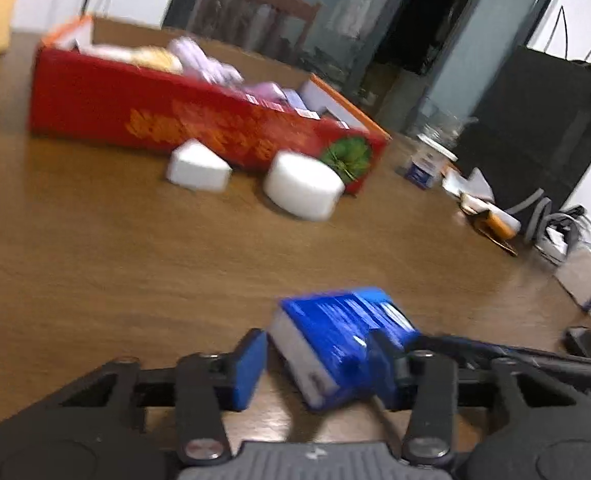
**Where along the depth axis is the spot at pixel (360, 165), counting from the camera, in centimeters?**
37.3 centimeters

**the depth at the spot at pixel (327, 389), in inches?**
6.0 inches

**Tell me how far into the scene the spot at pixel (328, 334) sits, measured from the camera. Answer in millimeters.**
169 millimeters

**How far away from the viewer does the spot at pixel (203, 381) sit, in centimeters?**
8.7 centimeters

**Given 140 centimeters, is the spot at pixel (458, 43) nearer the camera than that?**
nope

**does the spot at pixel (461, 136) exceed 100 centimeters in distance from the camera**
nope

